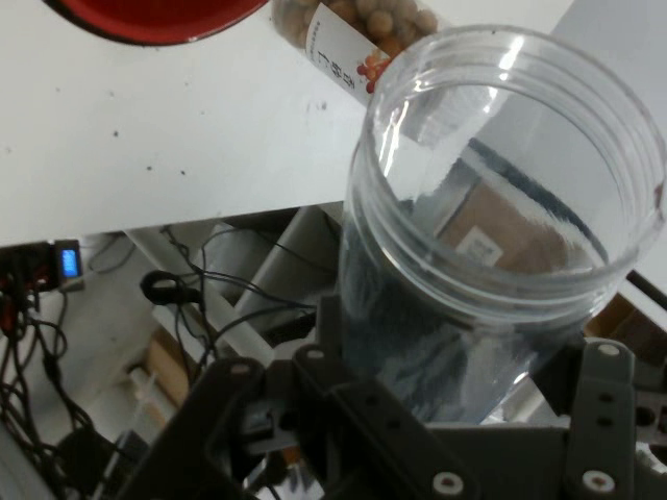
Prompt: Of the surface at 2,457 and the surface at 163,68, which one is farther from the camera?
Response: The surface at 2,457

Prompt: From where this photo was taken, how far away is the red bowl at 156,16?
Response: Approx. 24.5 cm

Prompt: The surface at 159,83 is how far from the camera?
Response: Approx. 34.9 cm

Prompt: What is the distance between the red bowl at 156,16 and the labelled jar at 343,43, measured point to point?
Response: Approx. 12.9 cm

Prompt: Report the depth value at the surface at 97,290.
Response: Approx. 148.7 cm

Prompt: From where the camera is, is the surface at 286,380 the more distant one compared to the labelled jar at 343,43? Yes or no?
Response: No

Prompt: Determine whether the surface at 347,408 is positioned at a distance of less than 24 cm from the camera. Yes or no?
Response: Yes

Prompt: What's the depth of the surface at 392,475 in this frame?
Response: Approx. 9.6 cm

